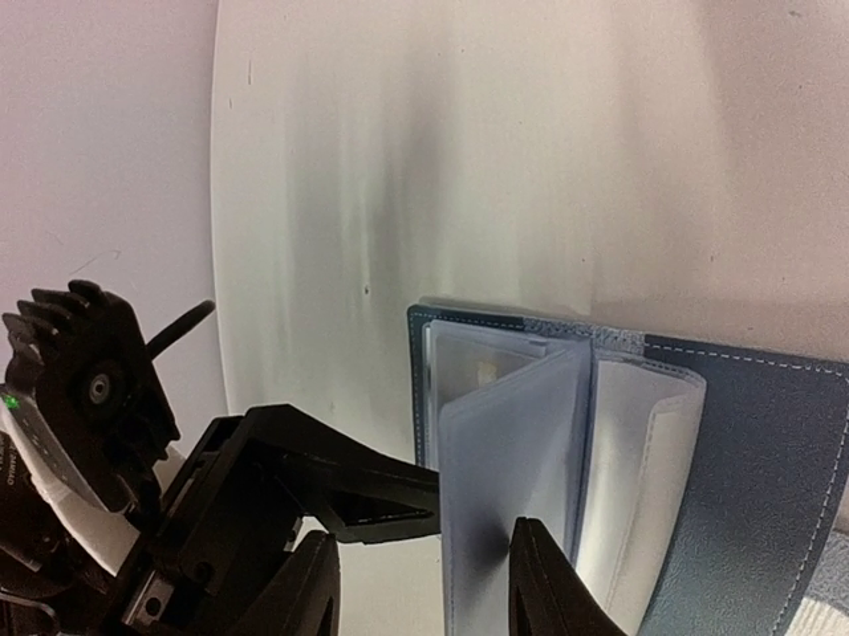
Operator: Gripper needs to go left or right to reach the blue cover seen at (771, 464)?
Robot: right
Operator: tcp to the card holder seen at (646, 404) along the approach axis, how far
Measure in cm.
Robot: 2.8 cm
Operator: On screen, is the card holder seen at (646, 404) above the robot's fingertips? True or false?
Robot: true
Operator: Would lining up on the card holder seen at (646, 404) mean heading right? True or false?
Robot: true
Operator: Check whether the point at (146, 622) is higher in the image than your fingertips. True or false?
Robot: false
